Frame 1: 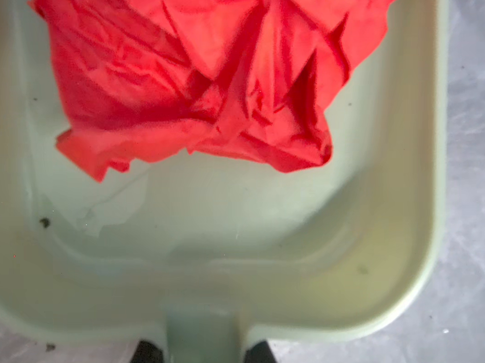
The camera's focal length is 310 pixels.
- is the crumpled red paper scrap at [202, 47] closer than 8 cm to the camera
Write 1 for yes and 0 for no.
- 1
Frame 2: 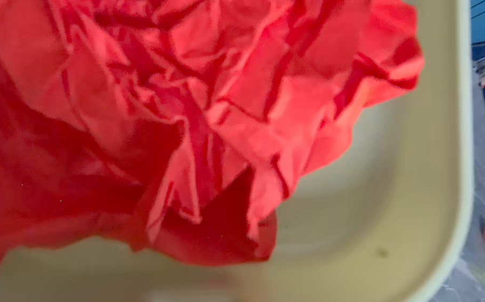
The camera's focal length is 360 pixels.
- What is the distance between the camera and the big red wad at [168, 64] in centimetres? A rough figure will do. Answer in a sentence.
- The picture puts the big red wad at [168, 64] at a depth of 7 cm.
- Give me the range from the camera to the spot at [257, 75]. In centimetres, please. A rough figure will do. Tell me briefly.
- The spot at [257, 75] sits 8 cm from the camera.
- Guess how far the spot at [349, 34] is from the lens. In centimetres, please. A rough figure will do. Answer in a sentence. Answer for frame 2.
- The distance between the camera and the spot at [349, 34] comes out to 8 cm.
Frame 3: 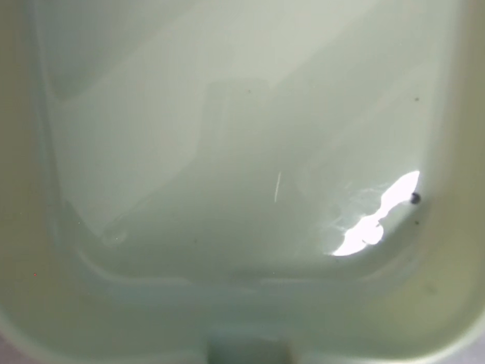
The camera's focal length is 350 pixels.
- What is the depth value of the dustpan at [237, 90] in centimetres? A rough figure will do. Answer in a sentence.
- The camera sees the dustpan at [237, 90] at a depth of 9 cm.
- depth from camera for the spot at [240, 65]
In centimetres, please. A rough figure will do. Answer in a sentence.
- The distance between the camera and the spot at [240, 65] comes out to 9 cm.
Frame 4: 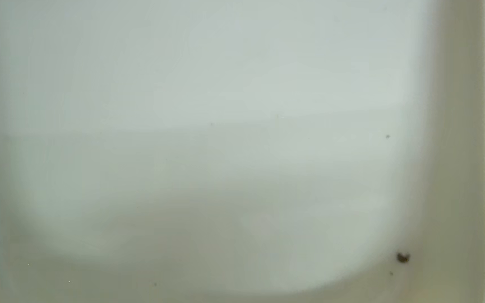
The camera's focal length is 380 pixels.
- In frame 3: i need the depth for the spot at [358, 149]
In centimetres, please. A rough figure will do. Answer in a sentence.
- From the lens, the spot at [358, 149] is about 9 cm away.
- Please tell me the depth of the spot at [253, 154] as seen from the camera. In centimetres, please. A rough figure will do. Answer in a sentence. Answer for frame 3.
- Seen from the camera, the spot at [253, 154] lies at a depth of 9 cm.
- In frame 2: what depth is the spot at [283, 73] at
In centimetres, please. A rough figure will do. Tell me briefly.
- The spot at [283, 73] is at a depth of 8 cm.
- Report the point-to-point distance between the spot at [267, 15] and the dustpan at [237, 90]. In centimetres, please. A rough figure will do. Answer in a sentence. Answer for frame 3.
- The vector from the spot at [267, 15] to the dustpan at [237, 90] has a length of 2 cm.
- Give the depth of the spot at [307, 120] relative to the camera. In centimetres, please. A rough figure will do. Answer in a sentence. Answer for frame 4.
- The distance from the camera to the spot at [307, 120] is 11 cm.
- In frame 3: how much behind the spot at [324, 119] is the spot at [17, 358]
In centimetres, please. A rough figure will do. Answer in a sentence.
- With the spot at [324, 119] set to zero depth, the spot at [17, 358] sits at 4 cm.
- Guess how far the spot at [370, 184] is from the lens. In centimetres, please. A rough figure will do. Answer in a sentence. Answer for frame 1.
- The distance between the camera and the spot at [370, 184] comes out to 10 cm.
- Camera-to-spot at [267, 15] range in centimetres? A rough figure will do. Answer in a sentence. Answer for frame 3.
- The estimated depth of the spot at [267, 15] from the camera is 9 cm.
